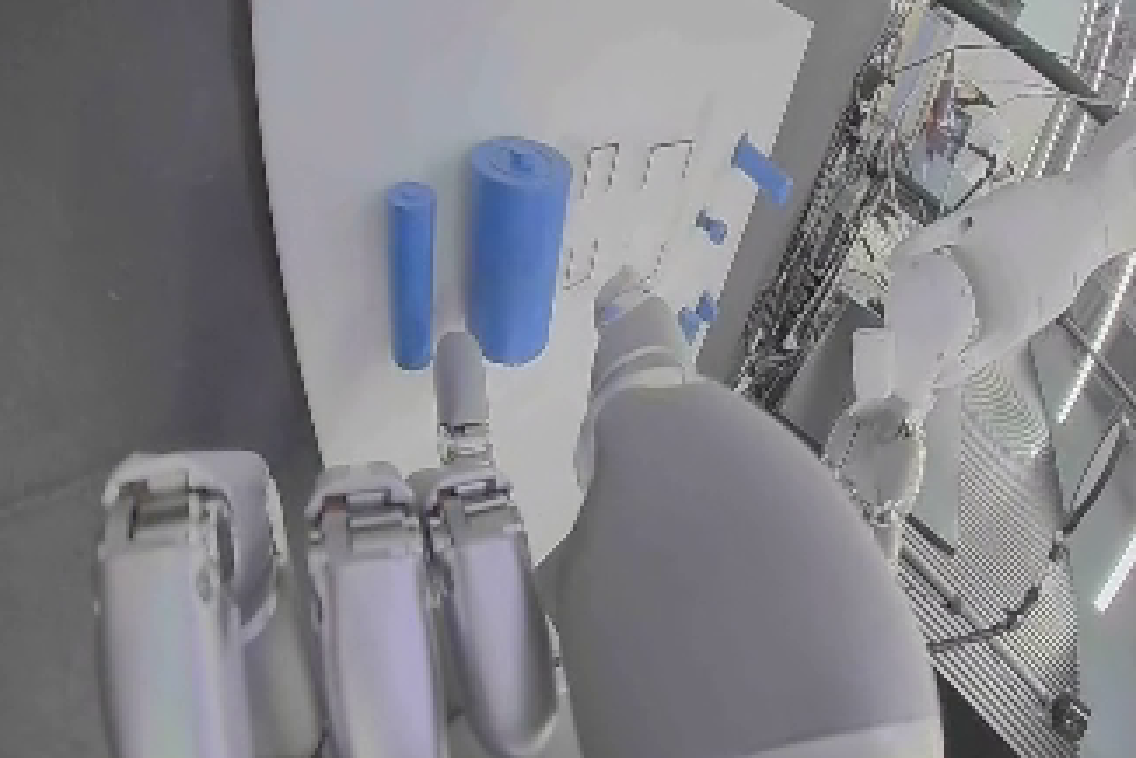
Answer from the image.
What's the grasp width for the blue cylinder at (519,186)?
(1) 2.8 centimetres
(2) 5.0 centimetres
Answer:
(1) 2.8 centimetres
